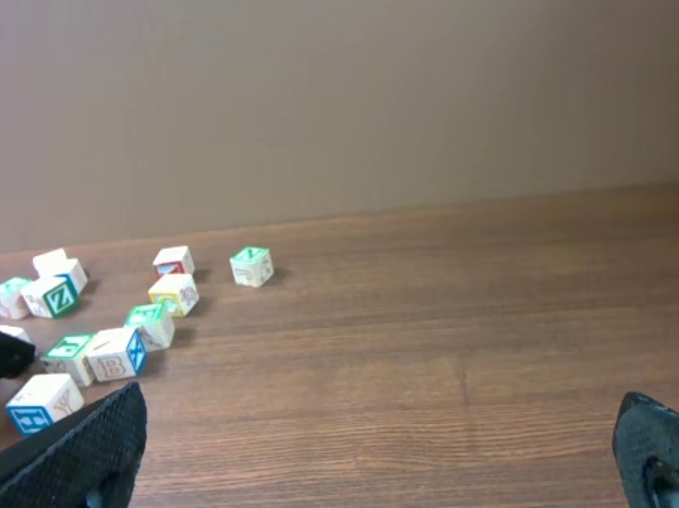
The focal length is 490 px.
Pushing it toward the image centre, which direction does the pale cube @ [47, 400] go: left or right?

right

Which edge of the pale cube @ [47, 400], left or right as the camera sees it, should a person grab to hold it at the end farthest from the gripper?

left

